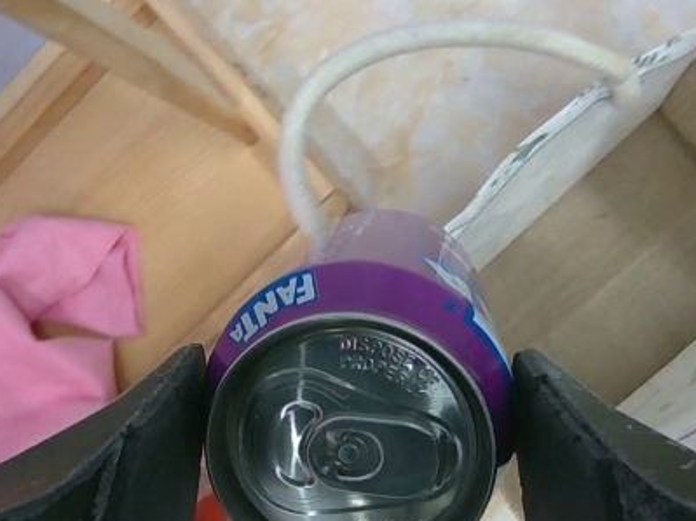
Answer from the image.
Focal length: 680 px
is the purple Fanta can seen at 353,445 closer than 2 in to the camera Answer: No
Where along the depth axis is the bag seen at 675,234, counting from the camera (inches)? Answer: 15.8 in
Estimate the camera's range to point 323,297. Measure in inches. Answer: 4.9 in
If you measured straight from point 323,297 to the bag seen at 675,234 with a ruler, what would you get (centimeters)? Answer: 34.4 cm
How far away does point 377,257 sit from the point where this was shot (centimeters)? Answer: 13.8 cm
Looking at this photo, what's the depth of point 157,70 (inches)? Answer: 13.6 in
